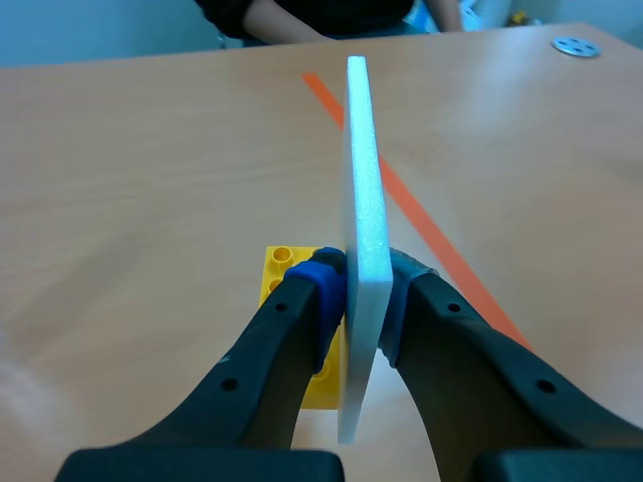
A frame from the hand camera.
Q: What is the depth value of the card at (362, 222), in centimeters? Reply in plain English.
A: The z-distance from the camera to the card at (362, 222) is 8 centimeters.
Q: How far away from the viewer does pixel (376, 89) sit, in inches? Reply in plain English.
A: The distance from the camera to pixel (376, 89) is 19 inches.
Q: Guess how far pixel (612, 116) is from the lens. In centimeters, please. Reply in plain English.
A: The z-distance from the camera to pixel (612, 116) is 50 centimeters.
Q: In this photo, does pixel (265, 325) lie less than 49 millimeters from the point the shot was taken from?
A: no
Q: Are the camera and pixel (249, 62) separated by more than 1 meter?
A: no
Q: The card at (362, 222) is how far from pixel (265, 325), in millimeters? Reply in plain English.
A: Pixel (265, 325) and the card at (362, 222) sit about 29 millimeters from each other.
